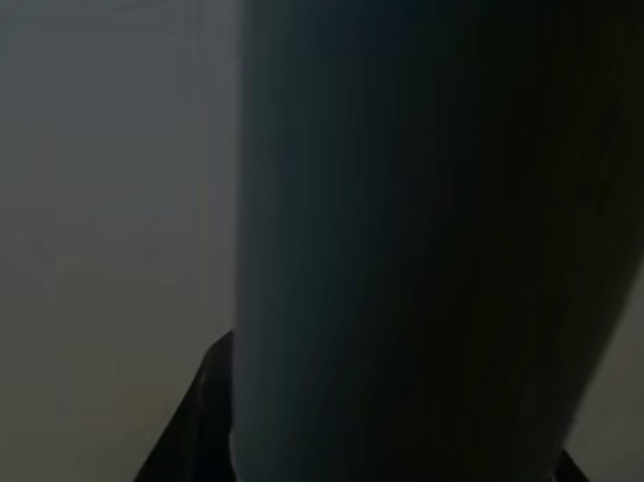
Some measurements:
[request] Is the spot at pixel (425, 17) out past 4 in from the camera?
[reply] No
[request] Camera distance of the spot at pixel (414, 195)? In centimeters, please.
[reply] It's roughly 4.8 cm from the lens.
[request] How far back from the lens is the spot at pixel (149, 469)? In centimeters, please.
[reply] Estimated at 7.2 cm.
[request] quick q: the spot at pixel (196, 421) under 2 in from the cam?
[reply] No
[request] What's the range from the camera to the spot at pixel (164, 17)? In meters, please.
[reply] Around 0.317 m.
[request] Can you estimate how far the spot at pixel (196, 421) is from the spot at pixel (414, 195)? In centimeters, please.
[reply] 3.7 cm
